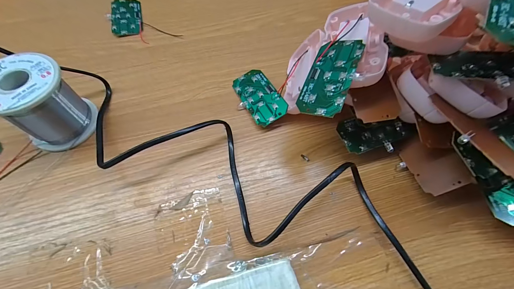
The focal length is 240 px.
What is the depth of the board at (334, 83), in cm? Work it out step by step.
Endpoints: (343, 40), (315, 115)
Physical size ≈ 6.5 cm
Apparent size = √((343 - 315)² + (115 - 40)²) = 80 px
Depth = focal length × physical size / apparent size = 240 × 6.5 / 80 = 19.5 cm
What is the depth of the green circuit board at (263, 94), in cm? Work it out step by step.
Endpoints: (242, 75), (276, 120)
Physical size ≈ 6.1 cm
Apparent size = √((276 - 242)² + (120 - 75)²) = 56 px
Depth = focal length × physical size / apparent size = 240 × 6.1 / 56 = 26.1 cm
